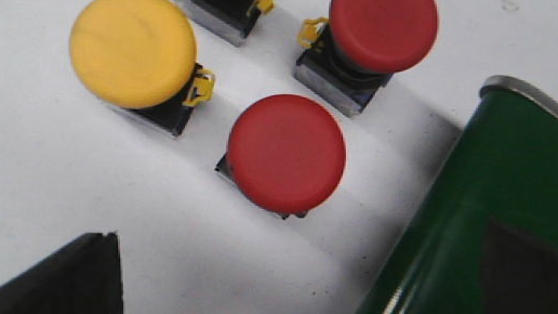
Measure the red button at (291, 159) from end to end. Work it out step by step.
Real size: about 3.7 cm
Edges: (244, 112), (328, 195)
Apparent size = sqrt((328 - 244)^2 + (195 - 112)^2) = 118 px
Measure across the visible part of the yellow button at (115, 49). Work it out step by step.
Real size: about 3.7 cm
Edges: (70, 49), (196, 49)
Apparent size = 196 - 70 = 126 px
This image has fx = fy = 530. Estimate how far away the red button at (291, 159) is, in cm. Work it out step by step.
Distance from the camera = focal length * real size / apparent size = 530 * 3.7 / 118 = 16.6 cm
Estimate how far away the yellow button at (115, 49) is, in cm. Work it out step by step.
Distance from the camera = focal length * real size / apparent size = 530 * 3.7 / 126 = 15.6 cm
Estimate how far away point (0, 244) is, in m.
0.219
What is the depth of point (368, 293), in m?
0.181
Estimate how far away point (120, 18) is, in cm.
16.5
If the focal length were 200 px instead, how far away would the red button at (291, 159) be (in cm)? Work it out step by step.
Distance from the camera = focal length * real size / apparent size = 200 * 3.7 / 118 = 6.3 cm
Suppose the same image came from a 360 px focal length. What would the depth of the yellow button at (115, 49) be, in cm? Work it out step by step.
Distance from the camera = focal length * real size / apparent size = 360 * 3.7 / 126 = 10.6 cm
